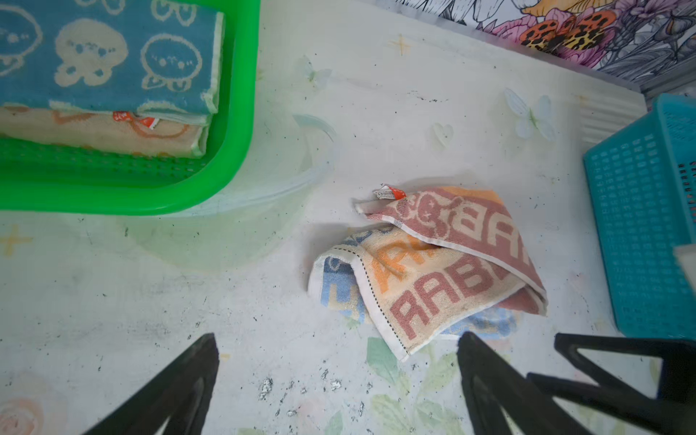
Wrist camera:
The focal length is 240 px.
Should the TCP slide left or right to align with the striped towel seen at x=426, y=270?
right
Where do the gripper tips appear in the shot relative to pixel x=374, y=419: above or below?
above
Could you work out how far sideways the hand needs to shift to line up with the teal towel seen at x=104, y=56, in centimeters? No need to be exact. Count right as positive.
-20
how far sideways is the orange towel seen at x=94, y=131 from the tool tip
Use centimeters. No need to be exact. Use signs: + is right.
-21
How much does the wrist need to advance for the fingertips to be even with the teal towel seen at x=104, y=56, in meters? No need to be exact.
0.19
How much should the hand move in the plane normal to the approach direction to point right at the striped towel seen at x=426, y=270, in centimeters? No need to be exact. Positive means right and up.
(10, -10)
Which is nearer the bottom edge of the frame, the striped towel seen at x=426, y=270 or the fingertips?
the fingertips
